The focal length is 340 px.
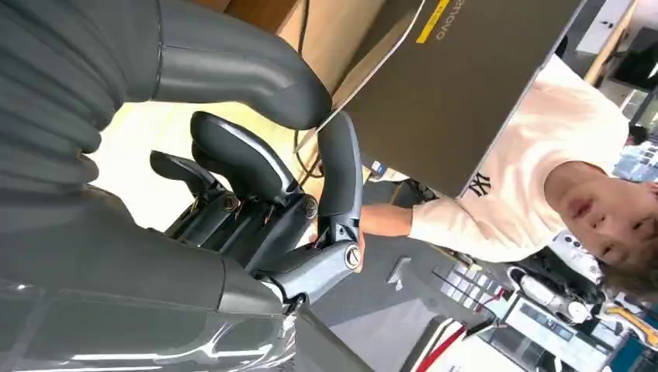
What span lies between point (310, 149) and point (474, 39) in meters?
0.262

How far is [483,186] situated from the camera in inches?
31.39

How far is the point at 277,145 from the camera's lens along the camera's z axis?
454mm

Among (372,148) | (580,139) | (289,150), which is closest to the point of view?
(372,148)

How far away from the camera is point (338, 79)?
0.477m

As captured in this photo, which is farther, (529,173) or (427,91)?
(529,173)

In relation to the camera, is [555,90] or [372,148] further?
[555,90]

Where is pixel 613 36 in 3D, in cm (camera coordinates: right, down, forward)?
(184.6, -99.4, 216.5)

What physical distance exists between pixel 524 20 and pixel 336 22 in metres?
0.215

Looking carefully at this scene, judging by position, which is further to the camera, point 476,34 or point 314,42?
point 314,42

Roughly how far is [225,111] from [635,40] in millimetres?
3147

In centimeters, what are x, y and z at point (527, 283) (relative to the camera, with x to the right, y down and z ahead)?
(91.8, 44.1, 154.8)

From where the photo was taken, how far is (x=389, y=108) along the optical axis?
0.379 m

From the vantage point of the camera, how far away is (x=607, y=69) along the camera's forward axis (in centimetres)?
241.1

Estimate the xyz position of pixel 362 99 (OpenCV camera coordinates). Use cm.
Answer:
(4.1, -11.1, 41.9)

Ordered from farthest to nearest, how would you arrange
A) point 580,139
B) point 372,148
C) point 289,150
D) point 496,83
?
point 580,139 → point 289,150 → point 372,148 → point 496,83

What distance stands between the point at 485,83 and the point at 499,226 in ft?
1.844

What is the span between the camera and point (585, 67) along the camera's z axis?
2311mm

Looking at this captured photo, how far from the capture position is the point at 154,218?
1.188ft

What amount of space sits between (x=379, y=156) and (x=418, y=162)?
4.9cm

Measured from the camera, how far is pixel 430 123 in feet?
1.093

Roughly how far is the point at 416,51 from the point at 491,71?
0.339ft

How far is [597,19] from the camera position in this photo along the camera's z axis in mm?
2227
